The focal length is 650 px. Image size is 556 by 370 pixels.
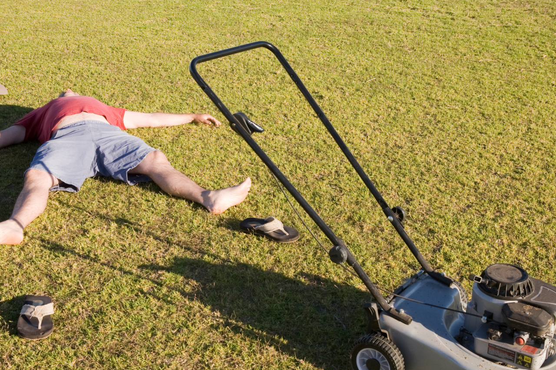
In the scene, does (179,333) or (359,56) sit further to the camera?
(359,56)

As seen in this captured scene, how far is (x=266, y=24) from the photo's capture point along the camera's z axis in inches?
358

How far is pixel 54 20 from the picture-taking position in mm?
9221

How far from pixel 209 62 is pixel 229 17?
7.19 feet

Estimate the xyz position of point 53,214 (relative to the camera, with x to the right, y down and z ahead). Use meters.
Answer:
(-1.51, 0.20, 4.35)

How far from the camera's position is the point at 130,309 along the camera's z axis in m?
3.45

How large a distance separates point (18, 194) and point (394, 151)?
285cm

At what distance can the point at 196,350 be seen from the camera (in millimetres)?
3169

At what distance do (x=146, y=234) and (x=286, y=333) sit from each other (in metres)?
1.31

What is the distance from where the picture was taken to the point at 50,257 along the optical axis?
3894mm

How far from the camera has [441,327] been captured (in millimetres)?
2875

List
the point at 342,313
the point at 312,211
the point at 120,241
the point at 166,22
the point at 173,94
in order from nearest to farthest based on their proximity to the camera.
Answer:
the point at 312,211, the point at 342,313, the point at 120,241, the point at 173,94, the point at 166,22

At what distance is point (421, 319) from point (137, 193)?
7.91 feet

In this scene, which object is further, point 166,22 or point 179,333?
point 166,22

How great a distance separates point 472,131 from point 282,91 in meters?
1.92

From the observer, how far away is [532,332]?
2.58 m

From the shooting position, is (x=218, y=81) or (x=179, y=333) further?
(x=218, y=81)

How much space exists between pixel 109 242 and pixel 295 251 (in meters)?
1.17

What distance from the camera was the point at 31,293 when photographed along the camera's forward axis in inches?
141

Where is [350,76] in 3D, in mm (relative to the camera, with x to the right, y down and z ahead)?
(780, -1163, 6957)

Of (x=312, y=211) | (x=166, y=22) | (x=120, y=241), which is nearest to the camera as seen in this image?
(x=312, y=211)

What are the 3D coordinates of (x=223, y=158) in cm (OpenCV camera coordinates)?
(-43, -21, 513)

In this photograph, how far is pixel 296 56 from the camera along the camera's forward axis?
7.62 m
